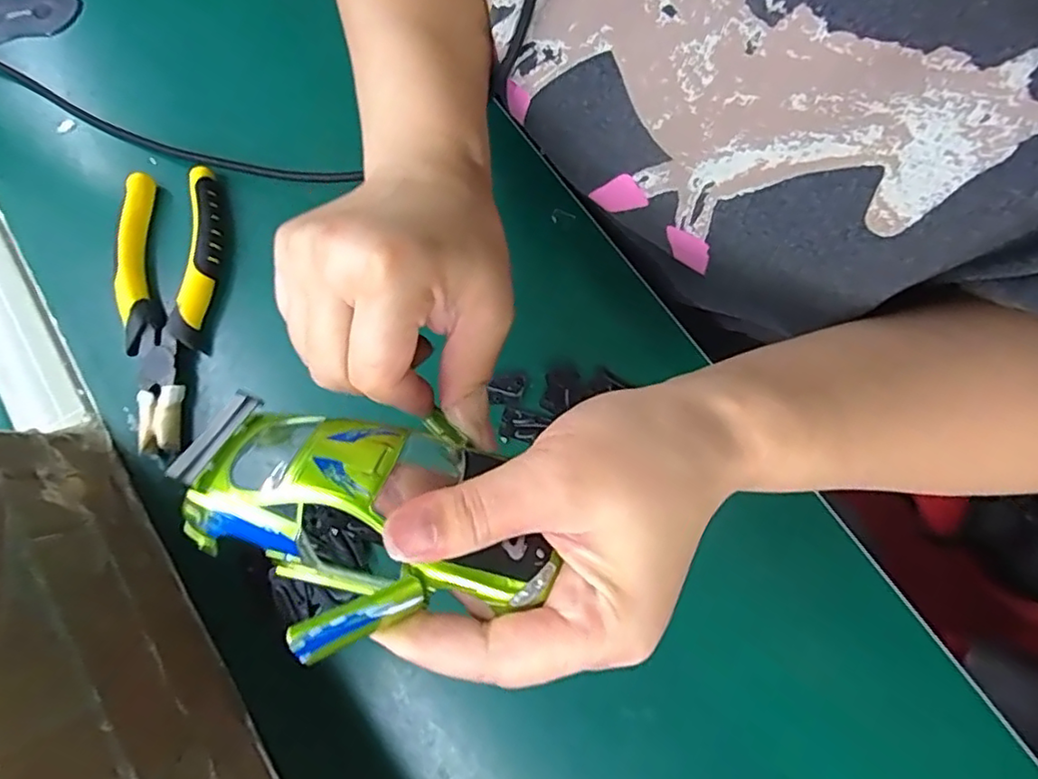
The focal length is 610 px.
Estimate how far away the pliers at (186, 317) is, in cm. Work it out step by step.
Edges: (194, 165), (179, 452)
True size parallel to the image plane ~ 16.5 cm
Apparent size = sqrt((194 - 179)**2 + (452 - 165)**2) = 287 px
Depth = focal length * true size / apparent size = 610 * 16.5 / 287 = 35.1 cm
